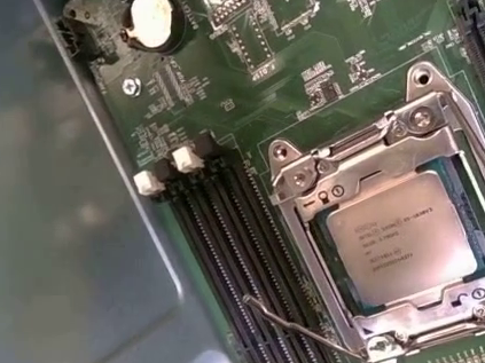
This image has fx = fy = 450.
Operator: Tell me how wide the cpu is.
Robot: That'd be about 0.043 meters.
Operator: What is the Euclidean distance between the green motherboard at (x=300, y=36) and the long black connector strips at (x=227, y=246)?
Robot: Best guess: 0.083 meters.
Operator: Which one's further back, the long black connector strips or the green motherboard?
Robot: That's the long black connector strips.
